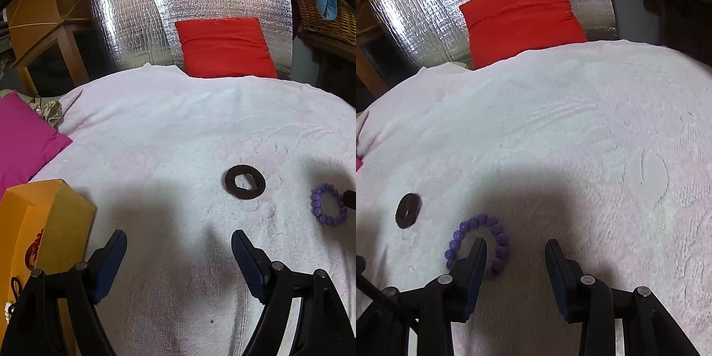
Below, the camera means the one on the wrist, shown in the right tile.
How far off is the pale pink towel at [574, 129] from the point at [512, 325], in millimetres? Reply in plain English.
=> Straight-line distance, the point at [512, 325] to the pale pink towel at [574, 129]: 184 millimetres.
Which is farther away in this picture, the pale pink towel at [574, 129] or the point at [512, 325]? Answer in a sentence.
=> Between the pale pink towel at [574, 129] and the point at [512, 325], the one lying at greater depth is the pale pink towel at [574, 129].
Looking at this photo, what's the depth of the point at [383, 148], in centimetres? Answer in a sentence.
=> The camera is separated from the point at [383, 148] by 37.3 centimetres.
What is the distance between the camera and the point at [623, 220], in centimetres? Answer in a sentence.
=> The distance from the camera to the point at [623, 220] is 12.7 centimetres.
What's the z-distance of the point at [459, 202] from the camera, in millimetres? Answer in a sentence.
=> From the lens, the point at [459, 202] is about 174 millimetres away.
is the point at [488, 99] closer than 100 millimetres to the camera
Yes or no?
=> No
